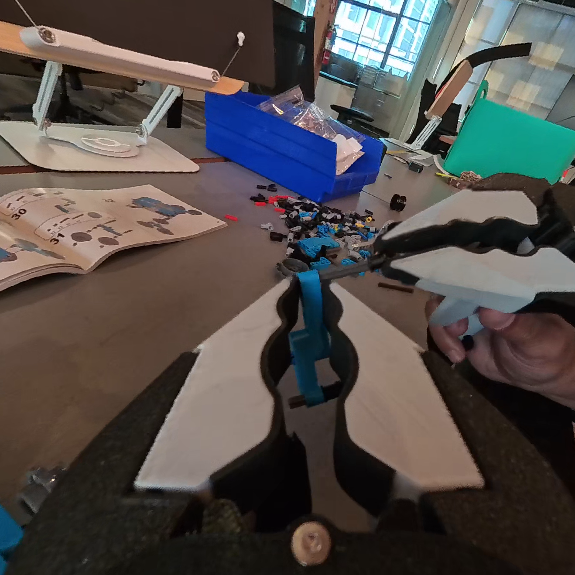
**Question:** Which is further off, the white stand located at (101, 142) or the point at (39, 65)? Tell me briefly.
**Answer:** The more distant is the point at (39, 65).

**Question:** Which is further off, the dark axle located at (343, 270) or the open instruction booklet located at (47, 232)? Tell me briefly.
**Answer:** The more distant is the open instruction booklet.

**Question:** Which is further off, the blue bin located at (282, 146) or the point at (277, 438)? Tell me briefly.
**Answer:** The more distant is the blue bin located at (282, 146).

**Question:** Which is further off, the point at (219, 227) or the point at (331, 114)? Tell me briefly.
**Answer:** The more distant is the point at (331, 114).

